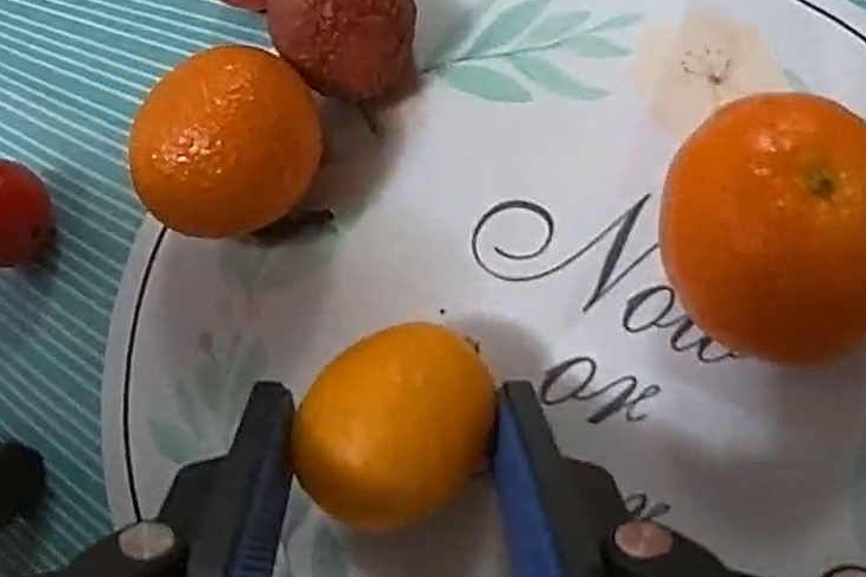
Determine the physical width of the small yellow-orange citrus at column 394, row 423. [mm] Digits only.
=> 35
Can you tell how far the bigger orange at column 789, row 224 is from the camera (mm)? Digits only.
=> 93
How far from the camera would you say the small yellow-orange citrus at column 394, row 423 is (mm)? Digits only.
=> 104
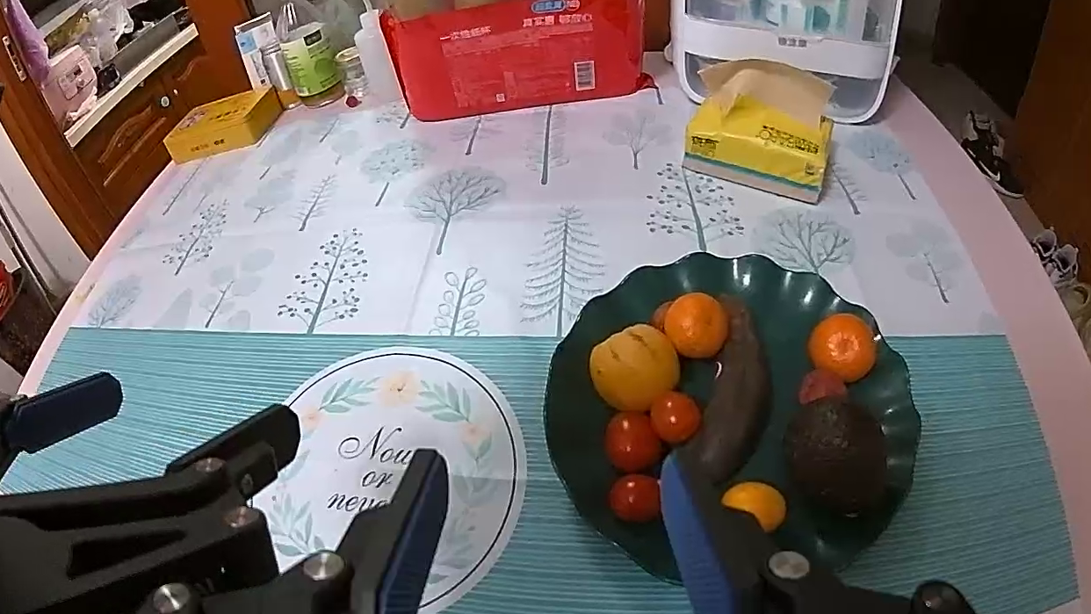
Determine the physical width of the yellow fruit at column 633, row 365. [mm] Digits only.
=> 52
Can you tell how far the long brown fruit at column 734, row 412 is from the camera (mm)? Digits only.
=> 287
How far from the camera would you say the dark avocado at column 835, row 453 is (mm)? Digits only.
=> 248
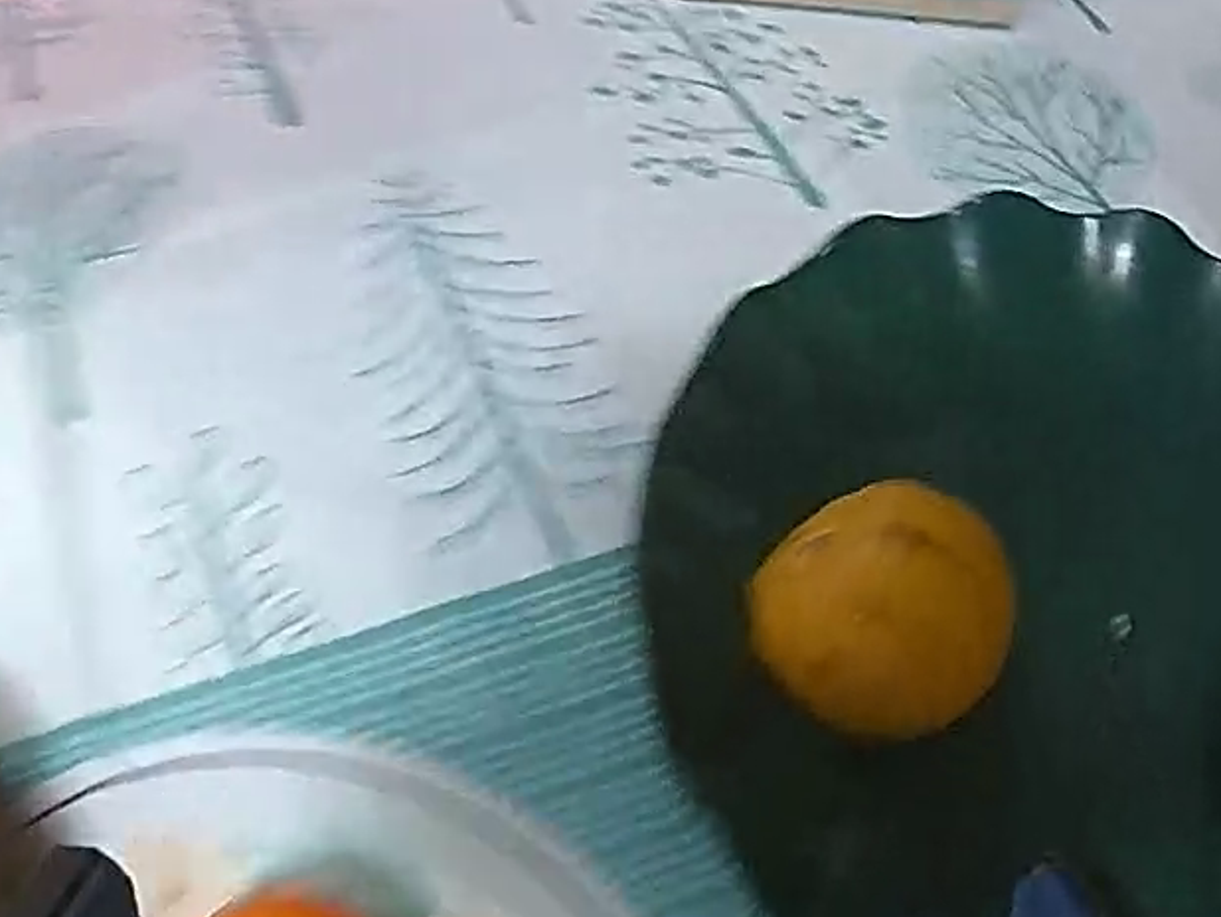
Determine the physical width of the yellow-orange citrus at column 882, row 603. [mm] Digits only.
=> 53
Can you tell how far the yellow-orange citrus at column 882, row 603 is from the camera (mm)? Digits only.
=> 226
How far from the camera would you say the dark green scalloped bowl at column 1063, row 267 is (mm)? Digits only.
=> 310
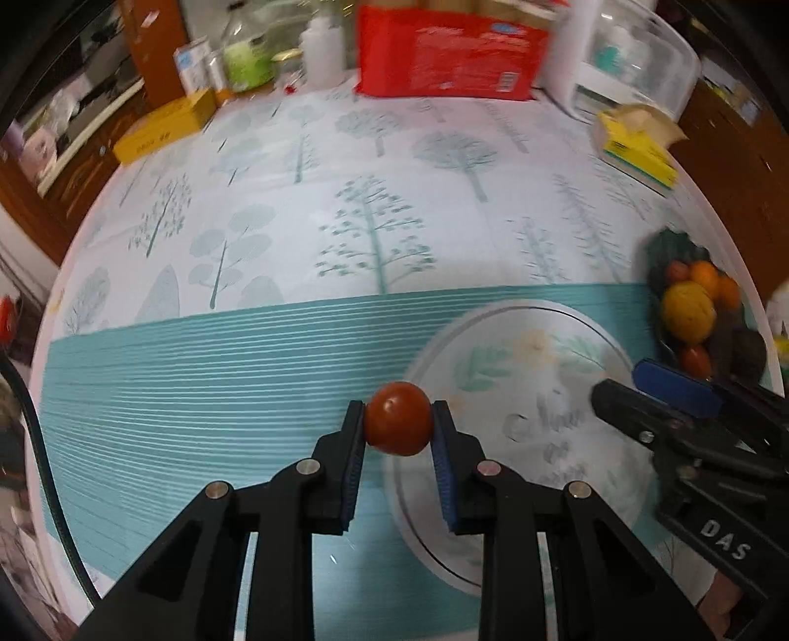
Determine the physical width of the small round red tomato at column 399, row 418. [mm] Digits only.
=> 24
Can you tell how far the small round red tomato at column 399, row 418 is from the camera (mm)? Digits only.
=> 101
